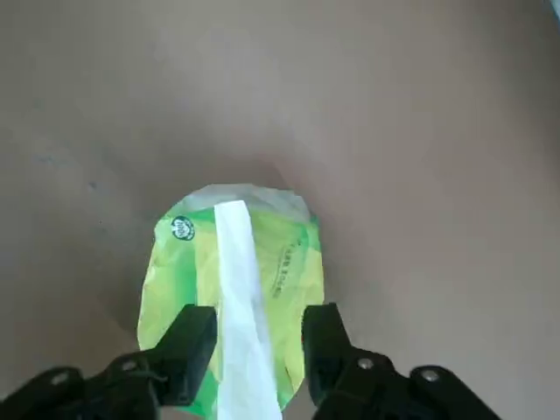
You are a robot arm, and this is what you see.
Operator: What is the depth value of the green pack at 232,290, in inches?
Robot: ~6.2 inches
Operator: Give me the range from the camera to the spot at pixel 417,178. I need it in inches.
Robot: ~9.4 inches
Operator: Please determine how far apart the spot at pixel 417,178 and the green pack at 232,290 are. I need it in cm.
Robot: ~15.7 centimetres
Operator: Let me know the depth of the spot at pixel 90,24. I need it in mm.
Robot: ~209 millimetres
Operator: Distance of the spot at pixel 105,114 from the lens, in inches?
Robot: ~8.6 inches
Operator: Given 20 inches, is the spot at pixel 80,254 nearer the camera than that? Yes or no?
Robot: Yes
